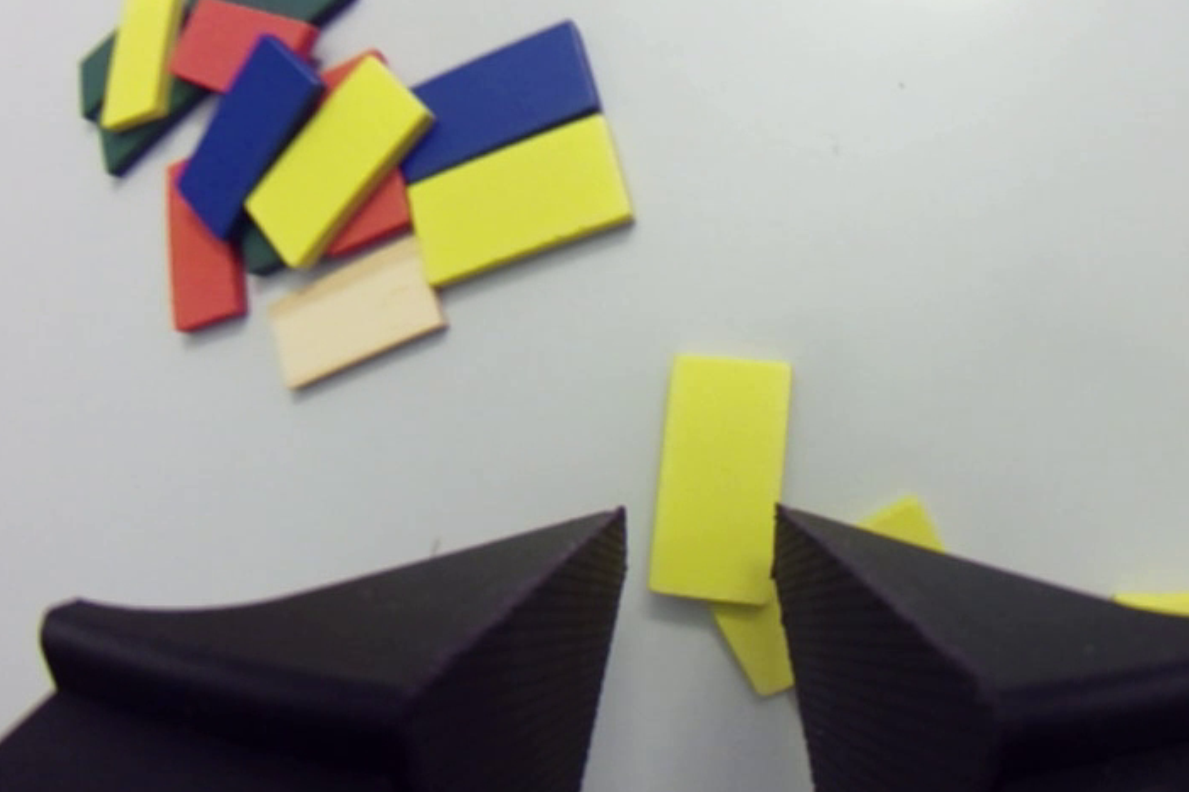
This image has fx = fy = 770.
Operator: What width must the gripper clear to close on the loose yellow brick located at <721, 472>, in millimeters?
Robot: approximately 21 mm
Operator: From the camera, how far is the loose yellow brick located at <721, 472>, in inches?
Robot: approximately 5.2 in
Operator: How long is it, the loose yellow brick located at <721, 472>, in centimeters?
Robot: approximately 4.2 cm
